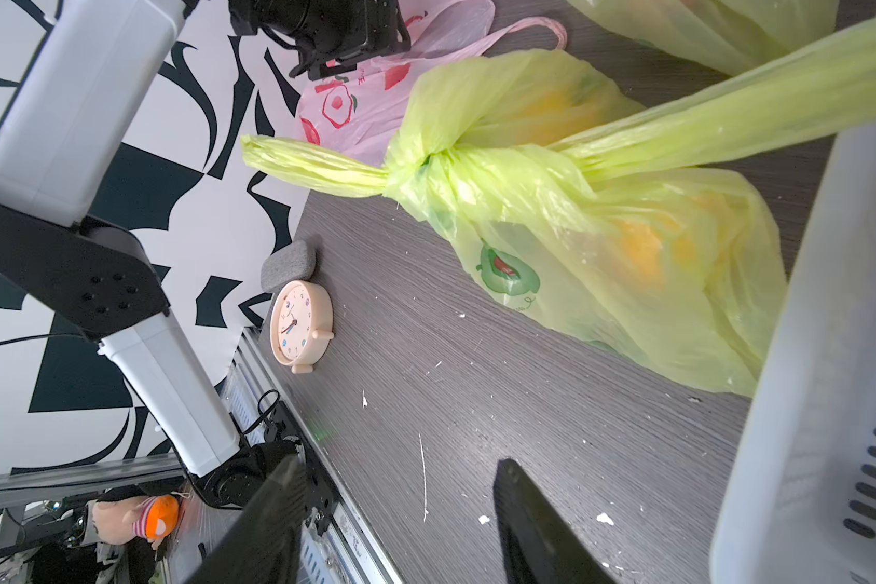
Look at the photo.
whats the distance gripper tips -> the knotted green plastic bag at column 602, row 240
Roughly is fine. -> 0.12 m.
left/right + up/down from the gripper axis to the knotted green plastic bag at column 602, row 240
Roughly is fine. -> Right: 0.08 m, up: 0.03 m.
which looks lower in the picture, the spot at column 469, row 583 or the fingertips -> The spot at column 469, row 583.
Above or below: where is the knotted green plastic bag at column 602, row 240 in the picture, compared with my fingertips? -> Above.
